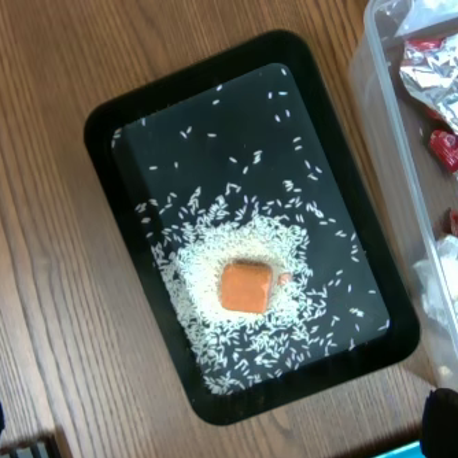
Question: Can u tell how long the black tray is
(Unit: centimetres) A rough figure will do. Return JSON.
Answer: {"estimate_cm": 29}

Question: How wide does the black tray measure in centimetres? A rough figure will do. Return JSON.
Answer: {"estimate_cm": 20}

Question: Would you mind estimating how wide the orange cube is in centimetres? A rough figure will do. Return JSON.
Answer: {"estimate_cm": 4}

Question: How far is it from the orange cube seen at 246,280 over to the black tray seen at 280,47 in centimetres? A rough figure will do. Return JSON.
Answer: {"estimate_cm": 19}

